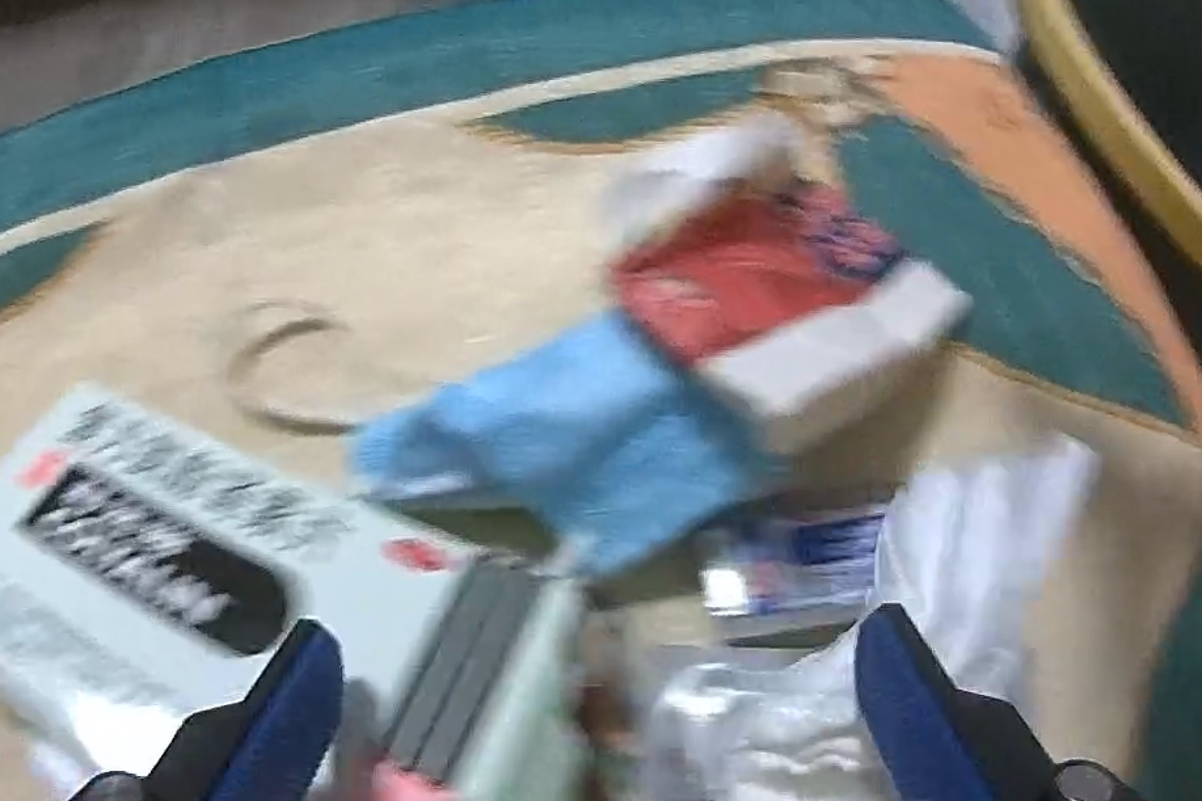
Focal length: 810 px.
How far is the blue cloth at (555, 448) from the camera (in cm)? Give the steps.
True span ≈ 4.7 cm
Edge pixels: (513, 361), (616, 572)
Span in the image = √((616 - 513)² + (572 - 361)²) = 235 px
Distance from the camera = focal length · true span / span in the image = 810 · 4.7 / 235 = 16.2 cm
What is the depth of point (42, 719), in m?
0.11
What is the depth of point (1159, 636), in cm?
16.8
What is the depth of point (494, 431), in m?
0.15
